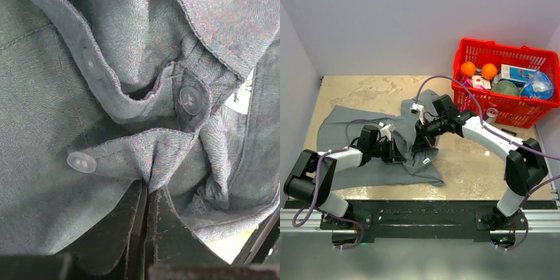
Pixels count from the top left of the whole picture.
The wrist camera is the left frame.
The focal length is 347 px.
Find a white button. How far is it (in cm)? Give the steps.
Position in the image: (81, 161)
Opposite edges: (68, 157), (95, 168)
Size in the image = √((95 − 68)² + (168 − 157)²) = 29 px
True size ≈ 1.2 cm
Depth = focal length × true size ÷ size in the image = 347 × 1.2 ÷ 29 = 14.4 cm
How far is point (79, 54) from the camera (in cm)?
13.3
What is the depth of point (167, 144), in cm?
13.5
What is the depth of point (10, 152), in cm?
13.2
